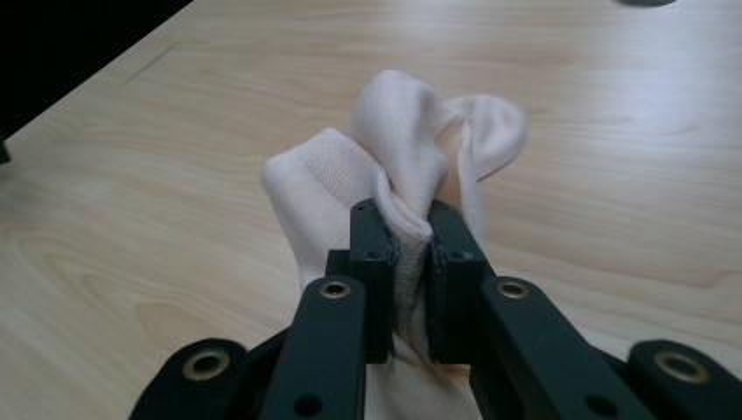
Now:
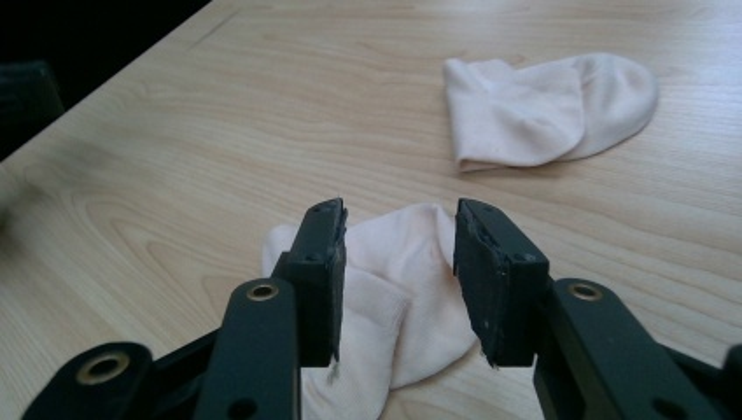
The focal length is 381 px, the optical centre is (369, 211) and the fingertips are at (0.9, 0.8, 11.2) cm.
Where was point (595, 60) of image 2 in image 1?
[478, 101]
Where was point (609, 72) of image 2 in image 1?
[488, 112]
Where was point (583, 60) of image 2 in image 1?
[469, 100]
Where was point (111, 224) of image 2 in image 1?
[45, 259]
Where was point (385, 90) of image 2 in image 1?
[308, 125]
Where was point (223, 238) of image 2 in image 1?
[156, 268]
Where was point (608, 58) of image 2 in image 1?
[487, 99]
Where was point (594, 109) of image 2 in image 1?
[473, 143]
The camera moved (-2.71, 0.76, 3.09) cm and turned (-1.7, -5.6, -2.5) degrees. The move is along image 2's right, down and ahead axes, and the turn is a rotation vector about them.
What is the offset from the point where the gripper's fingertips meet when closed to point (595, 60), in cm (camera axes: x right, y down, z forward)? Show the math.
Same point in image 1: (478, 101)
Lens distortion: small
With the camera's turn undone = (478, 101) rotated by (1.7, 5.6, 2.5) degrees = (526, 91)
Disparity in x = 526 - 595 = -69 px
Pixels from centre = 526 - 369 = 157 px
Depth = (focal length × move right - pixels from centre × move ahead) / disparity = (381 × (-2.71) - 157 × 3.09) / (-69) = (-1032.51 - 485.13) / (-69) = -1517.64 / (-69) = 22.0 cm
Right of the camera ≈ 13.2 cm
Down from the camera ≈ -8.8 cm
Offset = (right, down, depth) - fingertips = (13.2, -8.8, 22.0) - (0.9, 0.8, 11.2) = (12.3, -9.6, 10.8) cm
Between the fingers? no
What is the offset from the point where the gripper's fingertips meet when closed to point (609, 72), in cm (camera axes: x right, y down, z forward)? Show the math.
Same point in image 1: (488, 112)
Lens distortion: small
With the camera's turn undone = (488, 112) rotated by (1.7, 5.6, 2.5) degrees = (536, 102)
Disparity in x = 536 - 609 = -73 px
Pixels from centre = 536 - 369 = 167 px
Depth = (focal length × move right - pixels from centre × move ahead) / disparity = (381 × (-2.71) - 167 × 3.09) / (-73) = (-1032.51 - 516.03) / (-73) = -1548.54 / (-73) = 21.2 cm
Right of the camera ≈ 13.5 cm
Down from the camera ≈ -7.8 cm
Offset = (right, down, depth) - fingertips = (13.5, -7.8, 21.2) - (0.9, 0.8, 11.2) = (12.6, -8.6, 10.0) cm
Between the fingers? no
